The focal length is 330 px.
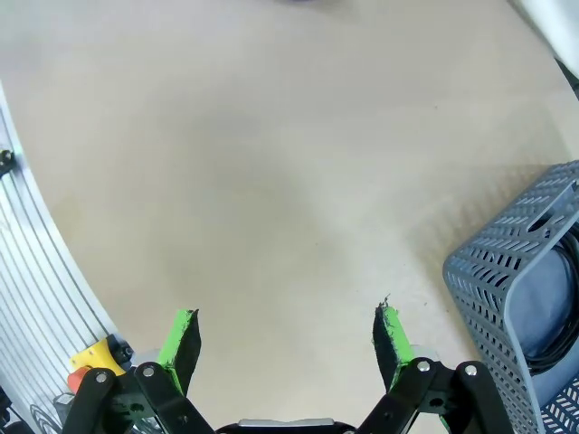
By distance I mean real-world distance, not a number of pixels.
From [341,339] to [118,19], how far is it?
1.378ft

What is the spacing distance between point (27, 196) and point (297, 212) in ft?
1.65

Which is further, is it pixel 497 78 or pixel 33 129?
pixel 33 129

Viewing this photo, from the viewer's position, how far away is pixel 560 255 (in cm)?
27.7

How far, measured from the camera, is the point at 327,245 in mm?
291

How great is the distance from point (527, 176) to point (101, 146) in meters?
0.45

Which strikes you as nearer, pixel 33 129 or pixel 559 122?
pixel 559 122

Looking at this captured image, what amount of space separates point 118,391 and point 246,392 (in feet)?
0.79

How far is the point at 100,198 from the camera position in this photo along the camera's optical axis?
0.30m

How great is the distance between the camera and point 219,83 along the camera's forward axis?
0.935ft

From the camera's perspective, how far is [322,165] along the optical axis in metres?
0.29

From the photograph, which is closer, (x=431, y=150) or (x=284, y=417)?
(x=431, y=150)

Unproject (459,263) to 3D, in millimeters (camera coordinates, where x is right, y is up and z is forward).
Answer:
(145, -34, 254)

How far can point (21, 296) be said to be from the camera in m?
0.46

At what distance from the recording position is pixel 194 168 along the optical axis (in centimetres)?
29.1

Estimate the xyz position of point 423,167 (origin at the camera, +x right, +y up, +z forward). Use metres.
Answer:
(0.124, 0.052, 0.283)

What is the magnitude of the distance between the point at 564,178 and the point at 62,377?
80.4cm

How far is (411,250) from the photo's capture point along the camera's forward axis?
0.944 ft

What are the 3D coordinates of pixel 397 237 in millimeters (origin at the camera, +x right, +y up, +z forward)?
(98, -12, 287)

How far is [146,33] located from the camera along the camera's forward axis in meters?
0.28

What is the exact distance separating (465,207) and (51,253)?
1.993 ft
